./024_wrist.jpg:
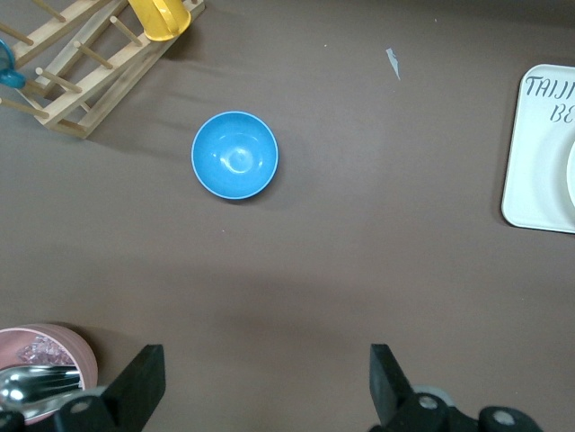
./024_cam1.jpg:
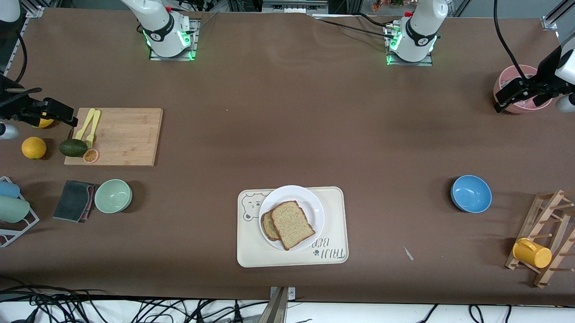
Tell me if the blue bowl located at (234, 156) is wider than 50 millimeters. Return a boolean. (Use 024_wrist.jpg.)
True
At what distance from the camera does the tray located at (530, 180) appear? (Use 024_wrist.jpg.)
575 millimeters.
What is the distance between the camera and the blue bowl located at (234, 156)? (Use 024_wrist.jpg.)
571 millimeters.
